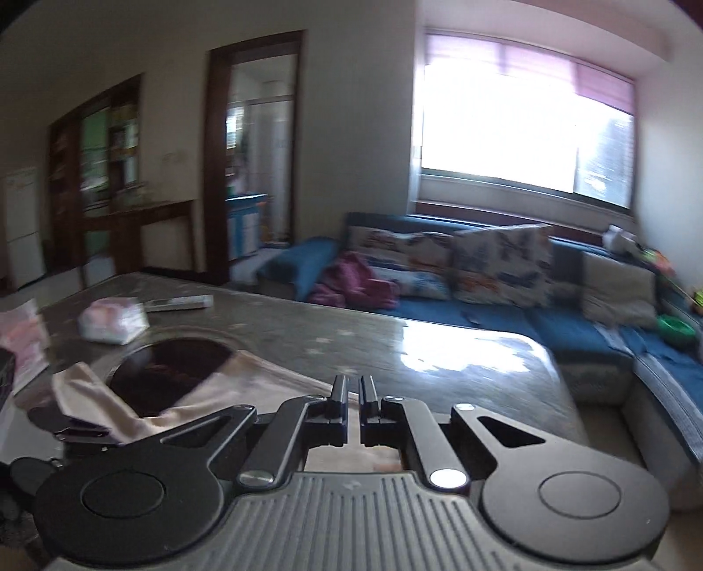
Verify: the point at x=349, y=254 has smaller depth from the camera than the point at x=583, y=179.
Yes
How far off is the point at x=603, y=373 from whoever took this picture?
1.18 meters
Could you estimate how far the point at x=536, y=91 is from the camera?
1.95 meters
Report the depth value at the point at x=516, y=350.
0.56 meters
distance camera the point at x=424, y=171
2.46 meters
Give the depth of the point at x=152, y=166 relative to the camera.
2.25 meters
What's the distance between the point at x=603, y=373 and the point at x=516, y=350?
1.09 meters
